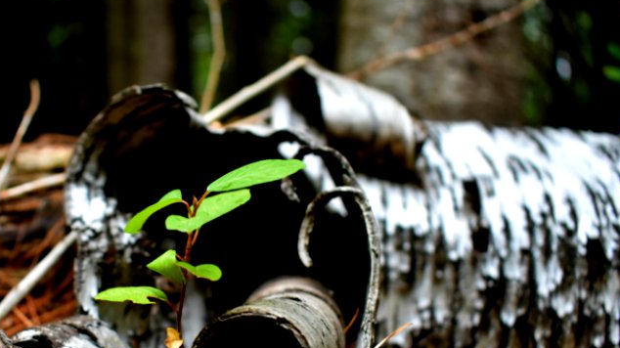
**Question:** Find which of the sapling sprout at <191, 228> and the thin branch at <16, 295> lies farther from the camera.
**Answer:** the thin branch

